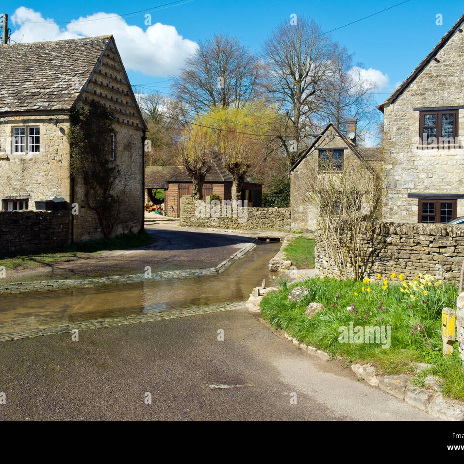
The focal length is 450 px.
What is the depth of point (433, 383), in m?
5.98
